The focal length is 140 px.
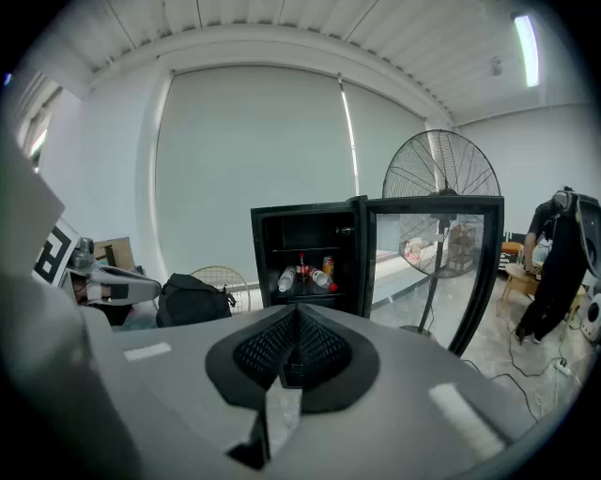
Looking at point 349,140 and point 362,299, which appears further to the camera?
point 349,140

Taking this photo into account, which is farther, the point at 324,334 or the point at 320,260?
the point at 320,260

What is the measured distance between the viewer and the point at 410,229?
33.0cm

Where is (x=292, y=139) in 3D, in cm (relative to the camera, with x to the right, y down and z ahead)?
(-2.6, -80.4, 106.3)

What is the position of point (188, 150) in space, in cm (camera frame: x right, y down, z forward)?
(-85.3, -66.8, 86.6)

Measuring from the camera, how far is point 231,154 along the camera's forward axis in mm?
963

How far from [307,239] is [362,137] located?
128.9cm

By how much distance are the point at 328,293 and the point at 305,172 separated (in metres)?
0.947

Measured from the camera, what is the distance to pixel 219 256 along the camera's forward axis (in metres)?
1.033

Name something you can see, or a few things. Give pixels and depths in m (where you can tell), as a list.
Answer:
- black mini fridge [310, 267]: 0.760 m
- standing fan [442, 184]
- clear bottle [285, 280]
- can [329, 263]: 0.743 m
- person [554, 263]

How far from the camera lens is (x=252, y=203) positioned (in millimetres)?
1053

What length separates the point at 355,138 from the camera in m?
1.203

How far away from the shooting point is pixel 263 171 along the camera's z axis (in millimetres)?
1042

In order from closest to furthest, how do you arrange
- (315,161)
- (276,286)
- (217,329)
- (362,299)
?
(217,329) → (362,299) → (276,286) → (315,161)

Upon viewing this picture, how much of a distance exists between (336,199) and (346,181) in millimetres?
201

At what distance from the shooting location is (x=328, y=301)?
613mm

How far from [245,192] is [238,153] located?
1.066 ft

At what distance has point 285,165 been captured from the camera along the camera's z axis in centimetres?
107.5
